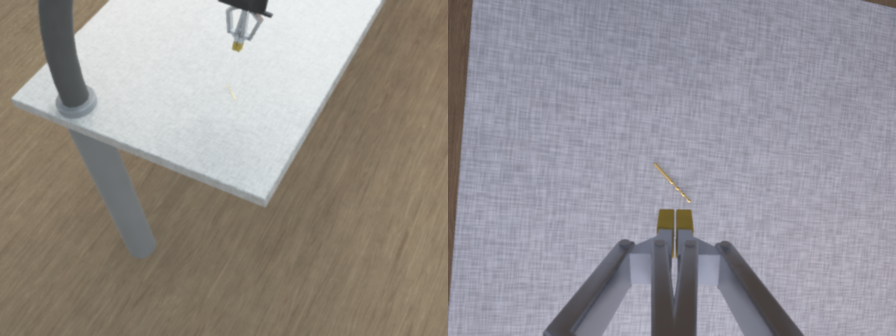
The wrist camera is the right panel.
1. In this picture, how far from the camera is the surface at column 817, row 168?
approximately 29.7cm
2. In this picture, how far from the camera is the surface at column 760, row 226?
approximately 28.9cm
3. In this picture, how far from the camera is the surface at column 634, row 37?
approximately 25.8cm
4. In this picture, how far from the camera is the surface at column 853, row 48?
approximately 29.9cm
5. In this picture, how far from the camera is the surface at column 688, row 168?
approximately 27.2cm
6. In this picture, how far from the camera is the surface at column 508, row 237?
approximately 24.6cm
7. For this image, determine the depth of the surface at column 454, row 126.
approximately 81.7cm
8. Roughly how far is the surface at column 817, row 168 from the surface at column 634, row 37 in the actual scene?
approximately 23.5cm
